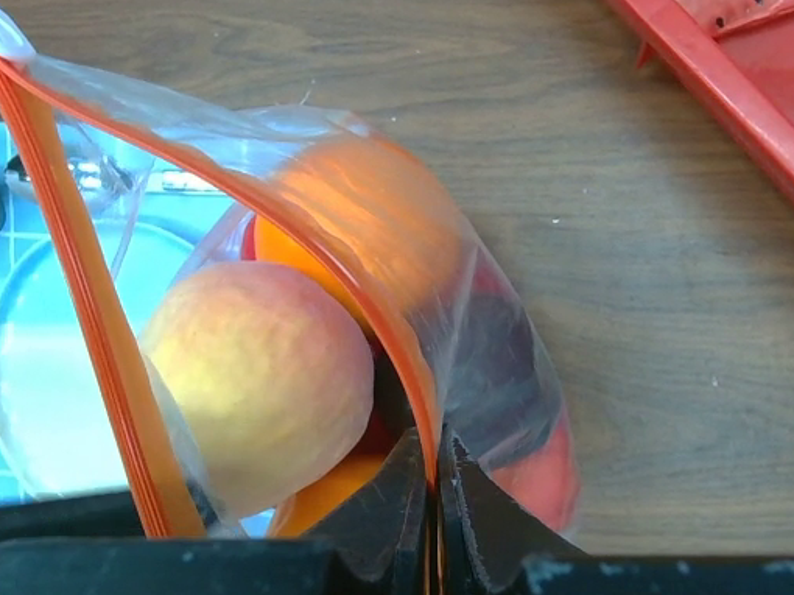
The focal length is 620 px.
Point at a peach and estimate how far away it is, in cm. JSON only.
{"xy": [263, 362], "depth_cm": 16.8}
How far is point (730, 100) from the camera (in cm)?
23.5
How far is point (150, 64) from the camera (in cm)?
36.3
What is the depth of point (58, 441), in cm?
40.0
